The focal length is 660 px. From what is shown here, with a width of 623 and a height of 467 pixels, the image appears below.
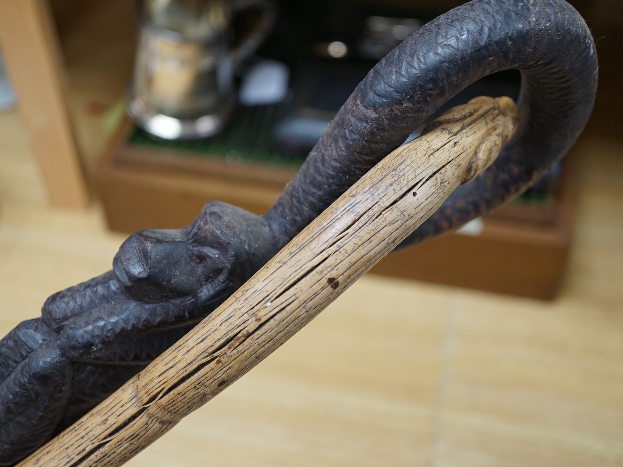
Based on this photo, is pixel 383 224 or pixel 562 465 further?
pixel 562 465

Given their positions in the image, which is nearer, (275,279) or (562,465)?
(275,279)

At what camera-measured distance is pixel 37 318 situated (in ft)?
1.31

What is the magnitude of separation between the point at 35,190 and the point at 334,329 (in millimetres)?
488

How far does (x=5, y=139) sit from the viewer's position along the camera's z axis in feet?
3.36

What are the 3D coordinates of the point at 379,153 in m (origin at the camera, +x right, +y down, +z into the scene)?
(0.04, -0.04, 0.35)

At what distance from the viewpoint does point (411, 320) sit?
88 cm

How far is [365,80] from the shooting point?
0.34 metres

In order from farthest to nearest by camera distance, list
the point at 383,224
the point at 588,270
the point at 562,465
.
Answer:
the point at 588,270 → the point at 562,465 → the point at 383,224

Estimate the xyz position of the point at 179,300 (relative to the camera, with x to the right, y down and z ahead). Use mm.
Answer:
(-74, 38, 369)

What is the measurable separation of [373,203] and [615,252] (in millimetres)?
732

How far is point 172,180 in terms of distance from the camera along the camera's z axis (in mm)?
870

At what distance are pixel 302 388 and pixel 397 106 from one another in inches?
21.5

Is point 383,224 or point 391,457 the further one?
point 391,457

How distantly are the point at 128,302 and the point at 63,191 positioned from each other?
63 centimetres

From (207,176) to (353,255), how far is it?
58 centimetres

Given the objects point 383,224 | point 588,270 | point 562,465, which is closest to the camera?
point 383,224

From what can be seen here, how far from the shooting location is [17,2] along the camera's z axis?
73cm

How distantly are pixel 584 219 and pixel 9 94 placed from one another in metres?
0.90

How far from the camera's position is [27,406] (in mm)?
389

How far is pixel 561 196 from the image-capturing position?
851 mm

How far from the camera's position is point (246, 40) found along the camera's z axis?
3.09ft

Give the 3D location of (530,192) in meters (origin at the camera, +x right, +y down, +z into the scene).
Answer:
(0.29, -0.05, 0.86)
